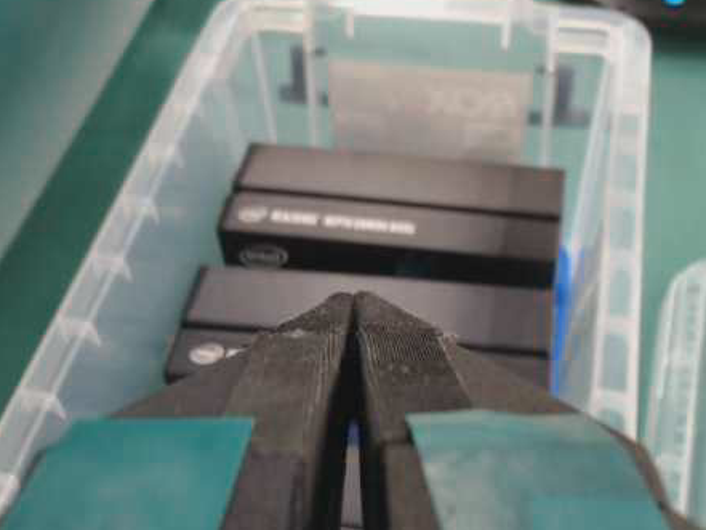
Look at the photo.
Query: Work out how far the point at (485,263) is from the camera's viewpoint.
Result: 41.1 centimetres
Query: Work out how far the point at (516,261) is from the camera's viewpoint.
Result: 40.7 centimetres
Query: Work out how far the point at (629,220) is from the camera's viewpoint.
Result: 36.1 centimetres
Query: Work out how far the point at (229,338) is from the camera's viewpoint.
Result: 38.4 centimetres
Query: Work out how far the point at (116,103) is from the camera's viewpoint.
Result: 65.9 centimetres
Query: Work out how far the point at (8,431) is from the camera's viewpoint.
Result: 31.1 centimetres
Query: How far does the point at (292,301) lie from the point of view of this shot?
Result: 39.6 centimetres
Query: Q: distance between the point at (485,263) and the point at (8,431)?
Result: 19.5 centimetres
